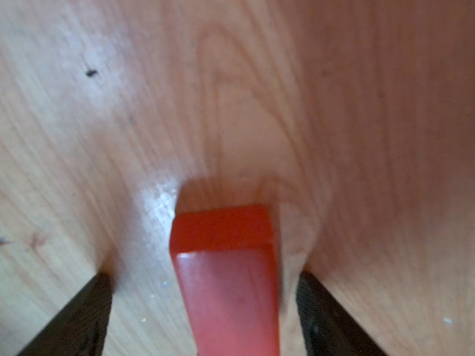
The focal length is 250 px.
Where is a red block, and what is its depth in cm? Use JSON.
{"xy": [221, 241], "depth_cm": 7.1}
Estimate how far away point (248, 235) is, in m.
0.07
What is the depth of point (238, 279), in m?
0.07
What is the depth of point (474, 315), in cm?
10.2
